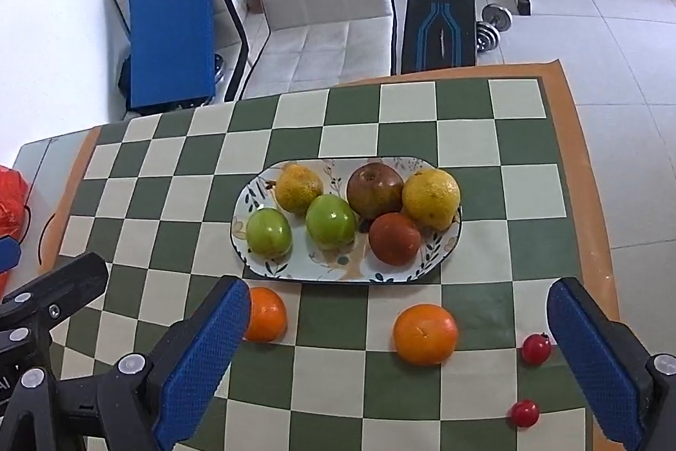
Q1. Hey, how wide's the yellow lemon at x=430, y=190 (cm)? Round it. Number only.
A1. 6

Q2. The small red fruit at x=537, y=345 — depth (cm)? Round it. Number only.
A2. 35

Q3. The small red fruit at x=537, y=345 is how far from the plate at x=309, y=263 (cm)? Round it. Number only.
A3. 27

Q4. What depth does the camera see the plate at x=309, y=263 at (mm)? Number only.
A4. 439

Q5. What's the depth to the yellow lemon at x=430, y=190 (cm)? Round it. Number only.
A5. 40

